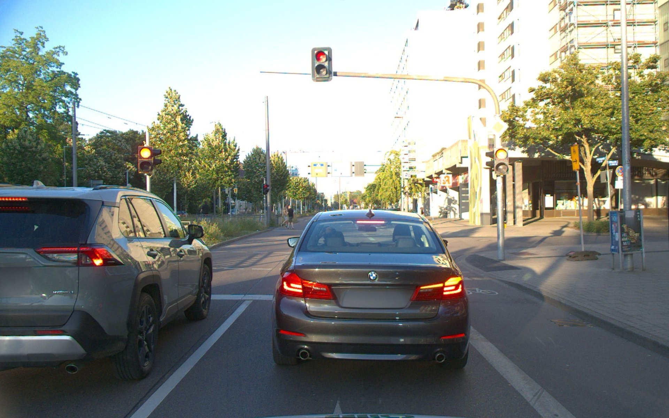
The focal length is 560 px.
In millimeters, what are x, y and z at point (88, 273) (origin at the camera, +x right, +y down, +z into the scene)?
(-1872, 484, 4187)

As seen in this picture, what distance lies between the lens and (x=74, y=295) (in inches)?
161

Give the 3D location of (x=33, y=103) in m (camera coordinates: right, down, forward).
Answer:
(-34.33, -10.84, 63.02)

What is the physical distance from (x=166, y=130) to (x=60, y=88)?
50.0 meters

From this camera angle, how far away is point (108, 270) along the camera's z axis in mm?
4321

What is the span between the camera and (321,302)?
4.55 m

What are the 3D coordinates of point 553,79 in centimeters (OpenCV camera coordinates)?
(1243, -701, 3284)

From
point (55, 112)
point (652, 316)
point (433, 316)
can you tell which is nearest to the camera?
point (433, 316)

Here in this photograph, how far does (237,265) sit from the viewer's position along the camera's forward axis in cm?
1458

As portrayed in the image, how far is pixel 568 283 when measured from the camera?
1041 centimetres

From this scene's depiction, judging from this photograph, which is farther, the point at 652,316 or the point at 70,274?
the point at 652,316

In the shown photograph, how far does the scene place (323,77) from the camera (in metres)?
16.5

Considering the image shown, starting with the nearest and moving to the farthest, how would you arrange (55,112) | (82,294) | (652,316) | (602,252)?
(82,294)
(652,316)
(602,252)
(55,112)

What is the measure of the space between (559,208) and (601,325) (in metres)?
43.4

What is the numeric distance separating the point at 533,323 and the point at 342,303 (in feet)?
13.3

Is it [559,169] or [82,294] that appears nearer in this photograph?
[82,294]

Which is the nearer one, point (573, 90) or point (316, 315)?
point (316, 315)

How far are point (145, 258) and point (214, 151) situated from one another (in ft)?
98.6

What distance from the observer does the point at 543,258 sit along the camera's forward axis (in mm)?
15583

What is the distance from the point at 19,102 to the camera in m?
61.6

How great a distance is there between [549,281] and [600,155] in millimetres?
28874

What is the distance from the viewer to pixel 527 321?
25.3 ft

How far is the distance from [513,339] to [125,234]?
4.50 m
